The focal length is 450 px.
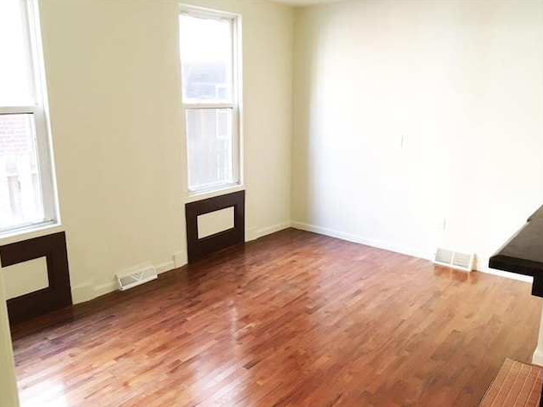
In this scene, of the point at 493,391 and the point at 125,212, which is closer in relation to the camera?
the point at 493,391

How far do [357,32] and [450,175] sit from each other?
1.69 metres

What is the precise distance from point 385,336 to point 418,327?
0.94 ft

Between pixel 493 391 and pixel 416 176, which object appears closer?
pixel 493 391

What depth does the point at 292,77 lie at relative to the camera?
202 inches

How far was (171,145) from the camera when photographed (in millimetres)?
3961

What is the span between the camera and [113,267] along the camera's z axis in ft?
12.0

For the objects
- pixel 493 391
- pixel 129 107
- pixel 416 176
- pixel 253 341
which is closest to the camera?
pixel 493 391

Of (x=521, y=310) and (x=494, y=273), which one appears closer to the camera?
(x=521, y=310)

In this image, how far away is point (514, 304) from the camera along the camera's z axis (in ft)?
11.4

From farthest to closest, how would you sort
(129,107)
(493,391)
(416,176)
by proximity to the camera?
(416,176), (129,107), (493,391)

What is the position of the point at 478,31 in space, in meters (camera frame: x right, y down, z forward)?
(1.75, -1.46, 3.84)

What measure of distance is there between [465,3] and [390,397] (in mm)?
3281

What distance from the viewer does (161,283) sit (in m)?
3.82

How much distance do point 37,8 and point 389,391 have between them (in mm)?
3177

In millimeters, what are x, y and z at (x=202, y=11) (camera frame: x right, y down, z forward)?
(-619, -1726, 4074)

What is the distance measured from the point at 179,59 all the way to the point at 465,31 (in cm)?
247

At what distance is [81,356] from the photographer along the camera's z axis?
2738 millimetres

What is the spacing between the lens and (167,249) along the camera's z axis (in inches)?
161

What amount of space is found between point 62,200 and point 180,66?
1499 millimetres

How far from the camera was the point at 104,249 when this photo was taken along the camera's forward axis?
11.8 feet

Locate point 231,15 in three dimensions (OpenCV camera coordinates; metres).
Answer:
(-0.39, -1.79, 4.32)

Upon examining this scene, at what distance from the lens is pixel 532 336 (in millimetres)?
2992
